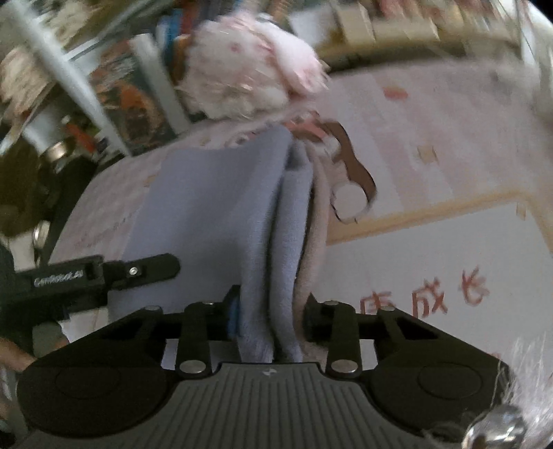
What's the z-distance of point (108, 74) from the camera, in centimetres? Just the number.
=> 37.9
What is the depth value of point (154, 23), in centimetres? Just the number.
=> 37.0
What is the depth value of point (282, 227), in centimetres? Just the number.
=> 14.0
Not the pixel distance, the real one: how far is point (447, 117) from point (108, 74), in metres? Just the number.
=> 0.587
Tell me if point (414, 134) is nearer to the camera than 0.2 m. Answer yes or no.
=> No.
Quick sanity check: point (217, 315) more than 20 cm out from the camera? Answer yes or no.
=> No.
